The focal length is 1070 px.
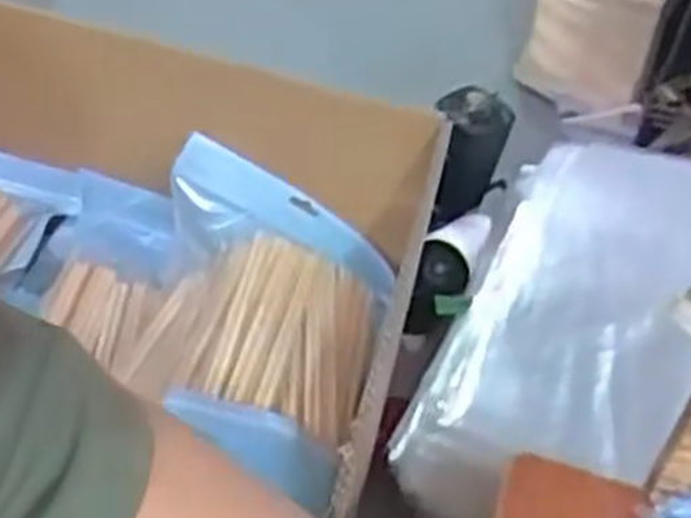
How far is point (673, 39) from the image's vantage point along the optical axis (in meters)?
1.55

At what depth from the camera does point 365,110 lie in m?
0.76

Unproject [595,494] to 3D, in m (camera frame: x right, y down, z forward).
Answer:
(0.127, 0.121, 0.578)

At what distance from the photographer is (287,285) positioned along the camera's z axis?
696 millimetres

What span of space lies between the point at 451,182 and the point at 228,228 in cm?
44.0

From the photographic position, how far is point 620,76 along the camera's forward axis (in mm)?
1695

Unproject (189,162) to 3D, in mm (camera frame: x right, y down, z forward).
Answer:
(-106, -66, 718)

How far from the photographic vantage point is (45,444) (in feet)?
0.99

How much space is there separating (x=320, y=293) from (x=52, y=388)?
0.40m

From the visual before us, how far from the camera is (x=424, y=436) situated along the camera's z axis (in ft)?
2.76

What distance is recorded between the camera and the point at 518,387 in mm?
861

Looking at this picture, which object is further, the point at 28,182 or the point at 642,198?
the point at 642,198

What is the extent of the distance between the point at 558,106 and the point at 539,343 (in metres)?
0.86

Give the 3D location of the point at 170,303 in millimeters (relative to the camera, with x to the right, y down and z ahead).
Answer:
(-121, 31, 730)

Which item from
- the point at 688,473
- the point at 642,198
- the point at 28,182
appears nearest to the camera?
the point at 688,473

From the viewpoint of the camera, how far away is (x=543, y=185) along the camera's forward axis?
1046mm

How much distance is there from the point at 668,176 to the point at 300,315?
0.48m

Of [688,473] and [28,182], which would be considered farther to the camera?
[28,182]

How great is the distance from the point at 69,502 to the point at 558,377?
611 millimetres

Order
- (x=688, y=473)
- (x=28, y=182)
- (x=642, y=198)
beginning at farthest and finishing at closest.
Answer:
(x=642, y=198)
(x=28, y=182)
(x=688, y=473)

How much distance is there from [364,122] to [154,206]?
17.2 centimetres

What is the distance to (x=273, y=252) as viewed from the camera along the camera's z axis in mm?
706
